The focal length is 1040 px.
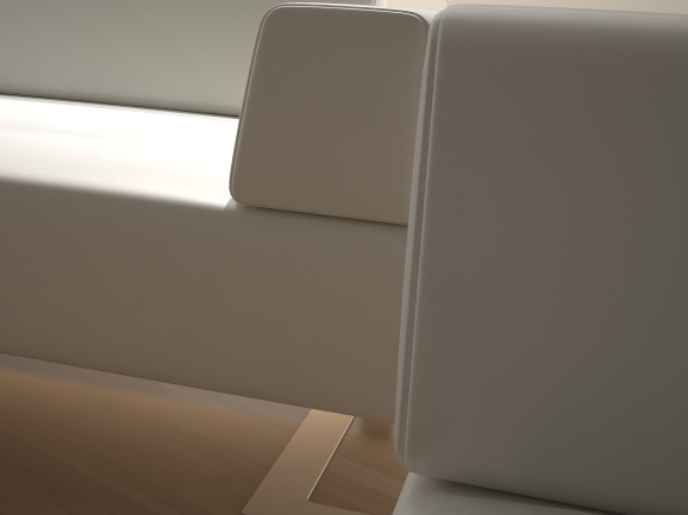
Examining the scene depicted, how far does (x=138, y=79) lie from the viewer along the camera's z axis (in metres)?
1.66

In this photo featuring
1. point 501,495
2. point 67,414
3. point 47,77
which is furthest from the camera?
point 47,77

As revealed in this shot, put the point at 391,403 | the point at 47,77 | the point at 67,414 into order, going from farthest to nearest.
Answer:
1. the point at 47,77
2. the point at 67,414
3. the point at 391,403

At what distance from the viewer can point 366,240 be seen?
40.0 inches

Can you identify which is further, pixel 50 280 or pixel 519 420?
pixel 50 280

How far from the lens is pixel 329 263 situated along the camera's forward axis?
3.36 ft

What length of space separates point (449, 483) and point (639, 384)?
0.09 metres

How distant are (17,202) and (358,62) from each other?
0.39 metres

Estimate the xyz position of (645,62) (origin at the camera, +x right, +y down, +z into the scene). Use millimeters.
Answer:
(124, -80, 434)

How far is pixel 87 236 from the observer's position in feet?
3.51

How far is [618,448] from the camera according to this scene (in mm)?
446

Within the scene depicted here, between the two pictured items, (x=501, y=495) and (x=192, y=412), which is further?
(x=192, y=412)

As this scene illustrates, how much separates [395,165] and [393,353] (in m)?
0.18

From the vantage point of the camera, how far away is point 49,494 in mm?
1262

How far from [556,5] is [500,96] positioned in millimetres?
1758

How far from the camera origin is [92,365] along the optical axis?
1.10 metres

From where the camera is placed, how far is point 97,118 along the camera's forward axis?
4.69 feet

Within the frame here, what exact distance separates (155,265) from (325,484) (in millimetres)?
429

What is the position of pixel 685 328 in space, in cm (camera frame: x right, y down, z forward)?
(13, 3, 43)

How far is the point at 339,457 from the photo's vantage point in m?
1.44

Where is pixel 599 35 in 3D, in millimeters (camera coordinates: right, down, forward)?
(108, -93, 442)

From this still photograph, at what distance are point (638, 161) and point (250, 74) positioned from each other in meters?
0.63

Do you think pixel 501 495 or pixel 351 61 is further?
pixel 351 61
